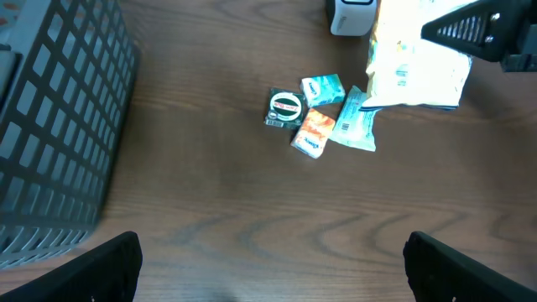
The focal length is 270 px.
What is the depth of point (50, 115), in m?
0.240
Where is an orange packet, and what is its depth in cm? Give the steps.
Location: (314, 133)
Edge pixels: (301, 126), (327, 140)
Apparent size = sqrt((327 - 301)**2 + (140 - 126)**2) = 30 px
Real size ~ 5.0 cm
Depth = focal length * real size / apparent size = 270 * 5.0 / 30 = 45.0 cm
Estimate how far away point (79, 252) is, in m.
0.382
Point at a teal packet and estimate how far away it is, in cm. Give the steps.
Location: (321, 87)
Edge pixels: (304, 93), (342, 86)
Apparent size = sqrt((342 - 304)**2 + (93 - 86)**2) = 39 px
Real size ~ 7.3 cm
Depth = focal length * real size / apparent size = 270 * 7.3 / 39 = 50.5 cm
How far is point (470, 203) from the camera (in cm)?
49.2
